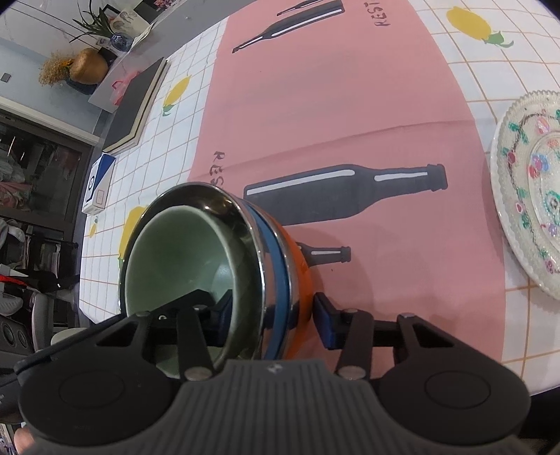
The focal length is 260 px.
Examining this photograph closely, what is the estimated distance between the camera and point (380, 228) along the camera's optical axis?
175mm

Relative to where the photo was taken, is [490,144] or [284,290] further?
[490,144]

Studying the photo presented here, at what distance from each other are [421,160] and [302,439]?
189 millimetres

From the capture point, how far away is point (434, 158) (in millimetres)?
161

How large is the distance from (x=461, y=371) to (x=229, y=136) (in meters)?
0.29

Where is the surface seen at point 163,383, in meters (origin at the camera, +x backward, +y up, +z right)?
(-0.051, -0.035, -0.027)

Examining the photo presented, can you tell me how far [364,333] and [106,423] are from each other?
0.261ft

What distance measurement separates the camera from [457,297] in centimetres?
13.8

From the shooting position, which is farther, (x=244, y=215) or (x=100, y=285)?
(x=100, y=285)

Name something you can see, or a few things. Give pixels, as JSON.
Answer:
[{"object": "patterned plate", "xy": [525, 207]}]

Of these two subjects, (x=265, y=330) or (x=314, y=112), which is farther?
(x=314, y=112)

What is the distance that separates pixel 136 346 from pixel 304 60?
30.1 centimetres

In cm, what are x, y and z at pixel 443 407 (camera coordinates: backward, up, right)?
(-4.0, -3.8, 3.7)

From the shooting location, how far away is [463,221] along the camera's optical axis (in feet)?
0.47

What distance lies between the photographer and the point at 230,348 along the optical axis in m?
0.10

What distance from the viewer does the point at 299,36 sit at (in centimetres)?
25.8

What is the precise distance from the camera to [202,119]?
31.6cm

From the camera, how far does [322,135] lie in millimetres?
215
